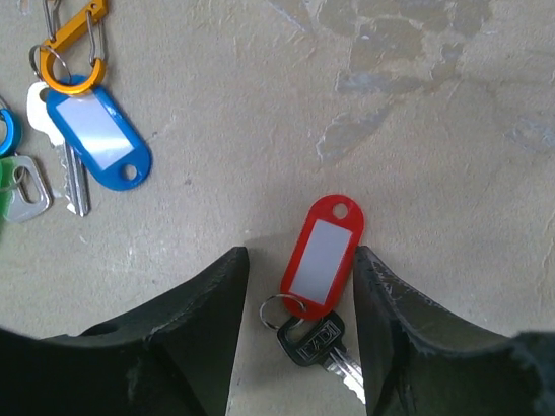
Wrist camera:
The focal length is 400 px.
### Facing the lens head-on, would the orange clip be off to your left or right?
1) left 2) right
2)

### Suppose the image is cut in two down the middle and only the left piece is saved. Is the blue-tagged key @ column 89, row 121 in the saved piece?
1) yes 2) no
1)

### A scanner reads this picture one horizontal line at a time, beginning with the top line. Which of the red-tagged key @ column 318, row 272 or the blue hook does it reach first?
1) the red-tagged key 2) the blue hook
2)

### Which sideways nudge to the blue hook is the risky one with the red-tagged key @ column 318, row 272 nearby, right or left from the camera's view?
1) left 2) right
2)

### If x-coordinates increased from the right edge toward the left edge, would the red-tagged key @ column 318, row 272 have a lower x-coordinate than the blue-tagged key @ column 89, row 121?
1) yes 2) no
1)

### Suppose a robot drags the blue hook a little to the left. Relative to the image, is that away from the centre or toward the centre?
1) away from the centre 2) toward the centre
1)

